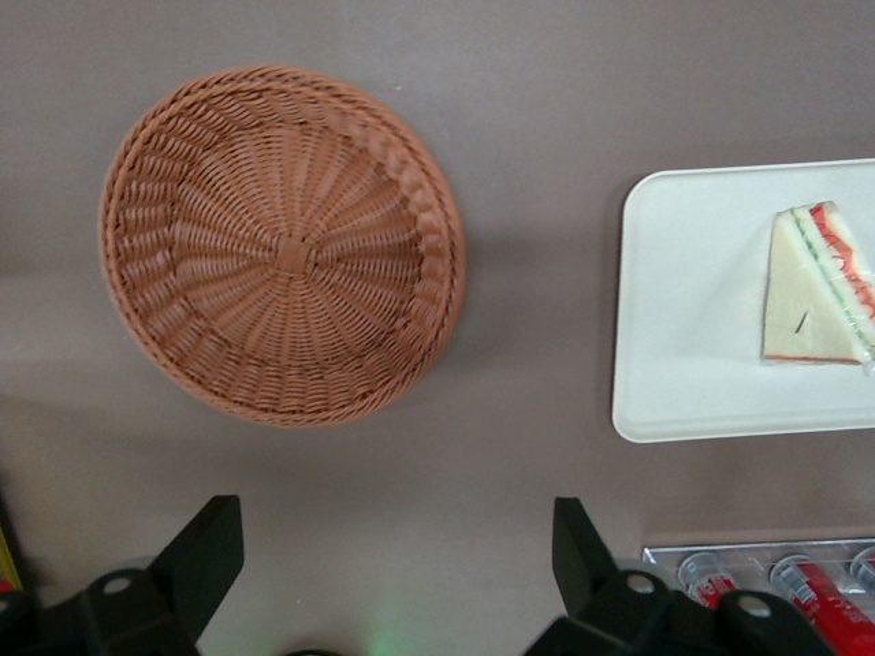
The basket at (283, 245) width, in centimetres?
approx. 28.7 cm

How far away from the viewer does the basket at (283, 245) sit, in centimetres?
approx. 45.9 cm

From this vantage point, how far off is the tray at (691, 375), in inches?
approx. 20.6 in

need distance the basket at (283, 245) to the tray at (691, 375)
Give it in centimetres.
approx. 40.7 cm

